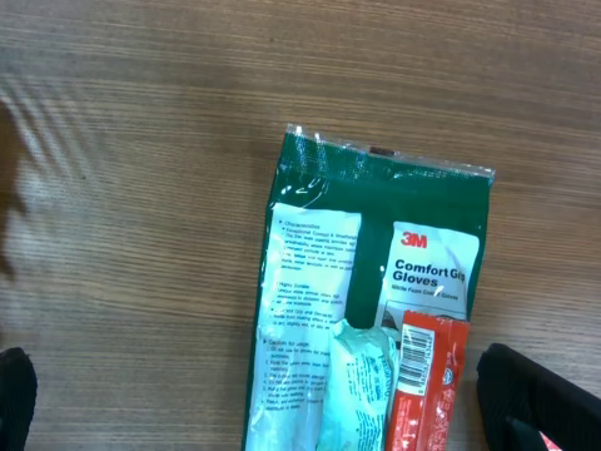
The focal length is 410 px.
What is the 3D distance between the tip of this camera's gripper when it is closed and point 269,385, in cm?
13.8

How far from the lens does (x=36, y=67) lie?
0.733 feet

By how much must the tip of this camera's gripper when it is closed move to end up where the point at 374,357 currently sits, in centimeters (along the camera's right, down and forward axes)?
(4.6, 3.3, 11.4)

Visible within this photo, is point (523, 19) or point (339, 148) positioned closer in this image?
point (339, 148)

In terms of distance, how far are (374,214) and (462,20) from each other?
151 millimetres

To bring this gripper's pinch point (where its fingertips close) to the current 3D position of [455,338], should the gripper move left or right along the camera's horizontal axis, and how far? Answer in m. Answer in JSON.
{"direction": "right", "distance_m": 0.081}

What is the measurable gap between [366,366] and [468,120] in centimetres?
17.3

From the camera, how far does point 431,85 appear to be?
0.271 meters

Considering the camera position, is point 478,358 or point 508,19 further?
point 508,19

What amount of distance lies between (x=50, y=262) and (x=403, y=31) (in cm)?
26.0

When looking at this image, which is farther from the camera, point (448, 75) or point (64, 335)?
point (448, 75)

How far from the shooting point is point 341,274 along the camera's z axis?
0.778 feet

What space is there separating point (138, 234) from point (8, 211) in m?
0.074

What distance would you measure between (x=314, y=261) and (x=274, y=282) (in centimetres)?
2.6

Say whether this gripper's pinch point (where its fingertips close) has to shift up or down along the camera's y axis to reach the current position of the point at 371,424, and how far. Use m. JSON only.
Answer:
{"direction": "down", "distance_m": 0.065}

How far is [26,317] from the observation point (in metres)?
0.216

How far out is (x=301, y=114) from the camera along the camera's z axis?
0.253 meters

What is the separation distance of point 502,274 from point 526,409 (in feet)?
0.724

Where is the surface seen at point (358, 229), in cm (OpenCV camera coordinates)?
(3.3, 0.3, 23.8)

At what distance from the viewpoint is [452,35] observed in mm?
276

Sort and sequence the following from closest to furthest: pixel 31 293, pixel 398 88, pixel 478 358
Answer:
pixel 478 358 → pixel 31 293 → pixel 398 88

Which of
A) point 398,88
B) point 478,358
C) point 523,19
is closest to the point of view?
point 478,358

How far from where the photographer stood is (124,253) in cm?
22.8

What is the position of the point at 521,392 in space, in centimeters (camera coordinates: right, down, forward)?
(4.0, 3.0, 7.6)

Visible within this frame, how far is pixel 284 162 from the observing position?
232 mm

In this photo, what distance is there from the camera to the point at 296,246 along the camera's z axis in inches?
9.12

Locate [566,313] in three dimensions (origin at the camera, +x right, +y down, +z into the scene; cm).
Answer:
(17.6, 5.9, 28.2)
